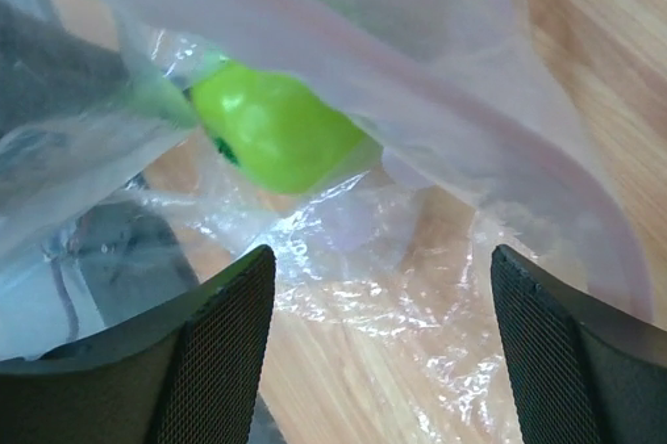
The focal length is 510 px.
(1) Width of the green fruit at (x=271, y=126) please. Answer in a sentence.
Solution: The true width of the green fruit at (x=271, y=126) is 5.8 cm.
